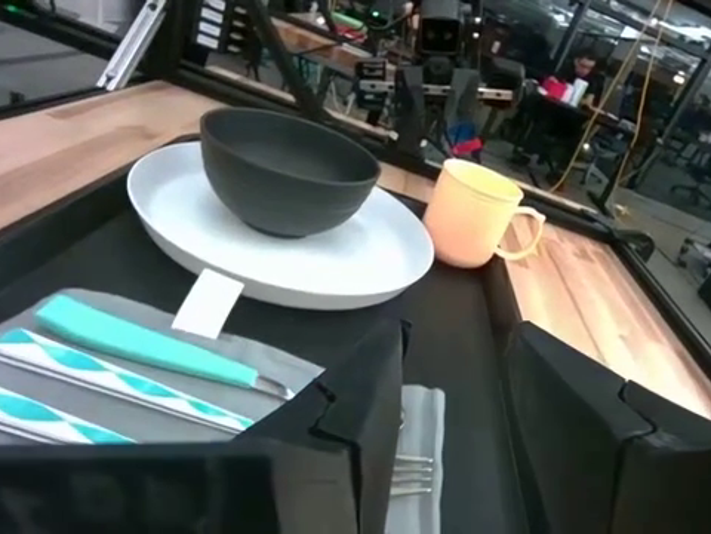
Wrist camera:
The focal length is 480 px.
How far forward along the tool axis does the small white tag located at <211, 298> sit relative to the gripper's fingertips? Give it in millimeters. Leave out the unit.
167
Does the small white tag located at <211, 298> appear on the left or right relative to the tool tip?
left
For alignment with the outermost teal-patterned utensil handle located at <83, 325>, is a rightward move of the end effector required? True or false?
False.
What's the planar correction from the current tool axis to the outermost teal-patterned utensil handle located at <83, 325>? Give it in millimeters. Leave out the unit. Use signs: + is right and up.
[-190, -63]
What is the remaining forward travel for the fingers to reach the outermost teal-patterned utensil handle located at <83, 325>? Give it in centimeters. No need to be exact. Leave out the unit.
13
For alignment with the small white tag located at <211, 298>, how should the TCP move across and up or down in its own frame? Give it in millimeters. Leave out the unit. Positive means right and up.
[-137, -64]
